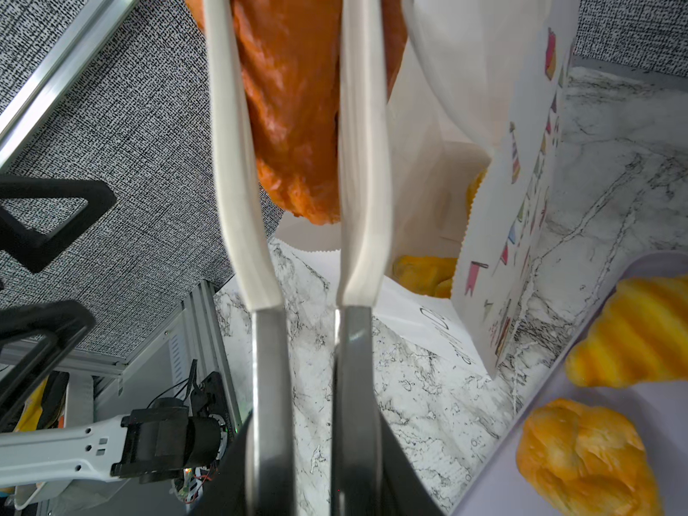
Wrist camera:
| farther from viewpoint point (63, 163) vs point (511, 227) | point (63, 163) |
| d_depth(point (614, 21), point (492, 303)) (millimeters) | 206 |
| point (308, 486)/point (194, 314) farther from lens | point (194, 314) |
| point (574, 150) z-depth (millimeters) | 389 |
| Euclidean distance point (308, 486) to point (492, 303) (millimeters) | 337 |
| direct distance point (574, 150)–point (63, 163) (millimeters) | 716 |
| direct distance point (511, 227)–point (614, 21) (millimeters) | 431 |
